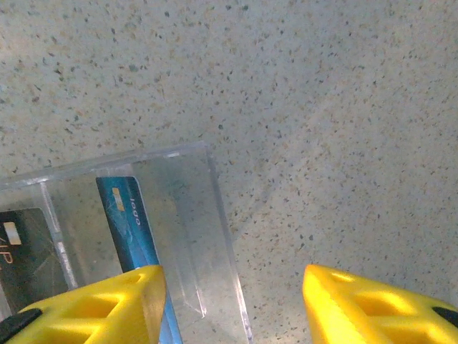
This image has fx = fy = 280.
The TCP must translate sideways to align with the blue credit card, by 51 millimetres to the left.
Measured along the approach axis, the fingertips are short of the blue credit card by 41 millimetres.
